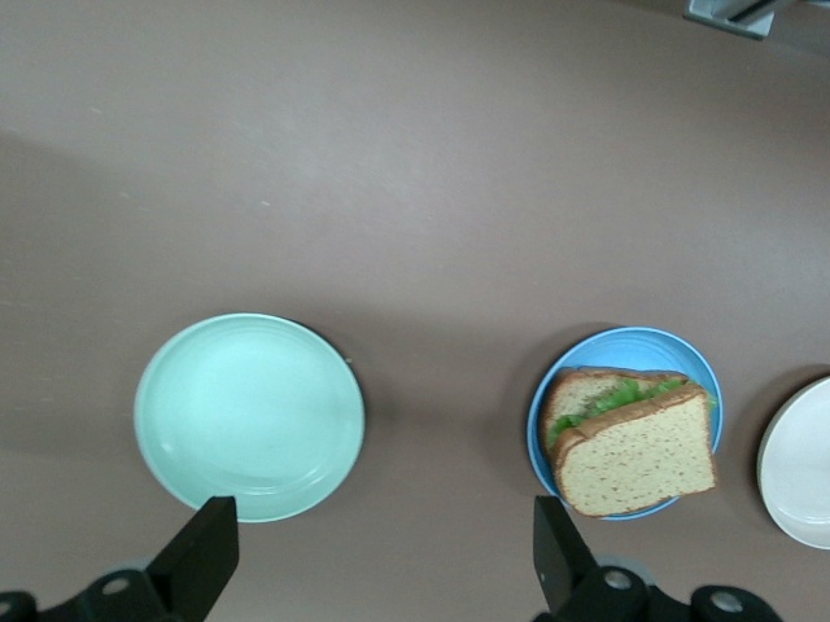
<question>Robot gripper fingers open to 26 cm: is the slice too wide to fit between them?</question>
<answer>No.</answer>
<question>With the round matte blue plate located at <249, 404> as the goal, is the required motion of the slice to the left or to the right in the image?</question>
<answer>left</answer>
